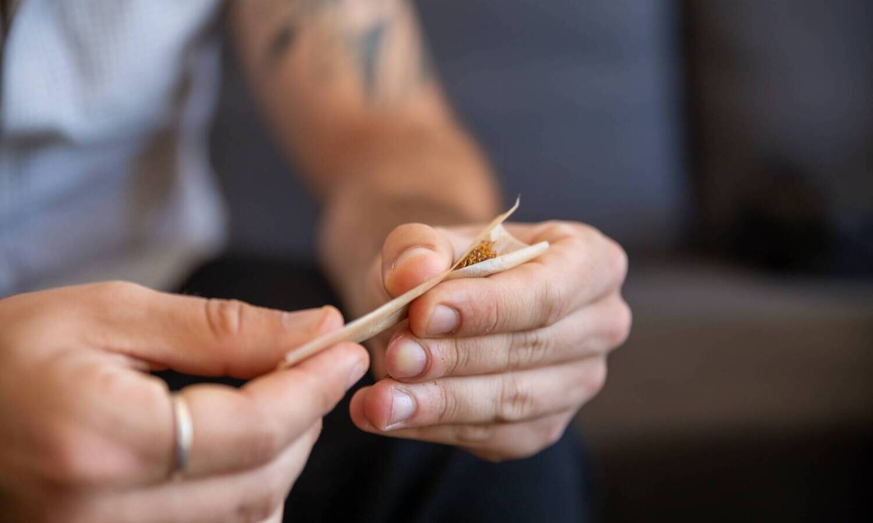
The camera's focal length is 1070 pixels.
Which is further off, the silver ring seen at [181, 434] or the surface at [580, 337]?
The surface at [580, 337] is further away.
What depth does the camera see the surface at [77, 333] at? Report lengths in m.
Somewhere near 0.278 meters.
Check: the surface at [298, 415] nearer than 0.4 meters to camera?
Yep.
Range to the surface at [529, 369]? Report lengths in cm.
It's 34.5 centimeters away.
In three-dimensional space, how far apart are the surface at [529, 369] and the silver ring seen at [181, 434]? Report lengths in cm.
About 12.5 centimeters.
